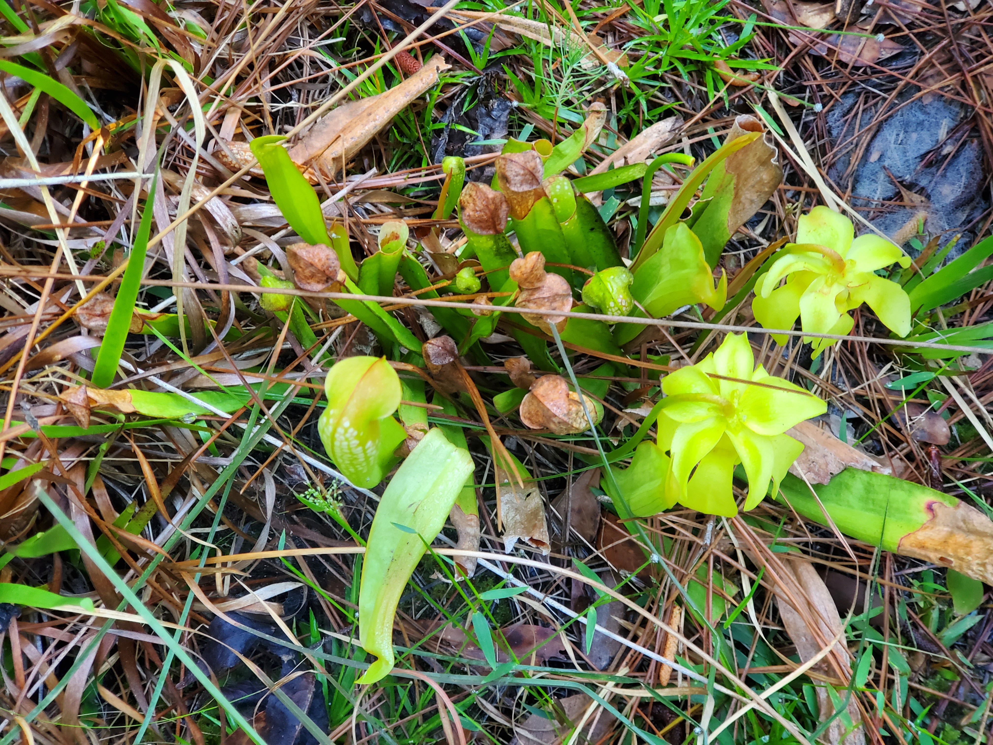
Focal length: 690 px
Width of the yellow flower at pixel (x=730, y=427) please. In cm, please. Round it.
about 6 centimeters

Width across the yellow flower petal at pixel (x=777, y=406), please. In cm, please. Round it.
about 2 centimeters

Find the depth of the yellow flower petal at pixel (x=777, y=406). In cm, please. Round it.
about 24 centimeters

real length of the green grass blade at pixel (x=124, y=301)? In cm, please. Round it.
about 8 centimeters

